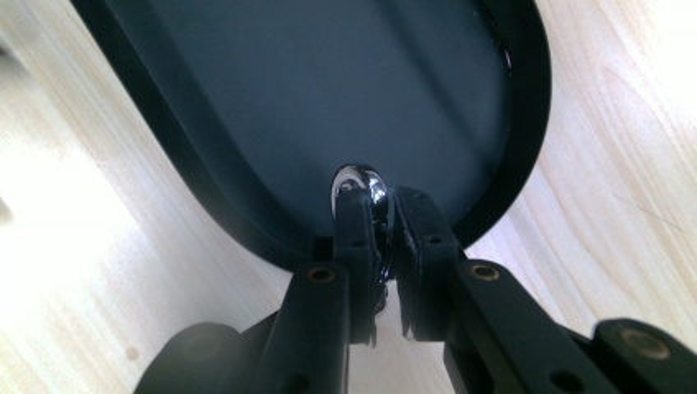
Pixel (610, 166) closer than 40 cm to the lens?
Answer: Yes
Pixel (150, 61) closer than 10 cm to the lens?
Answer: No
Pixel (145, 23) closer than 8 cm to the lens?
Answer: No
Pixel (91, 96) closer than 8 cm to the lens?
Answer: No
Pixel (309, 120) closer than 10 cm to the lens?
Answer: No
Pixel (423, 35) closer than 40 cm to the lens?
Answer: Yes
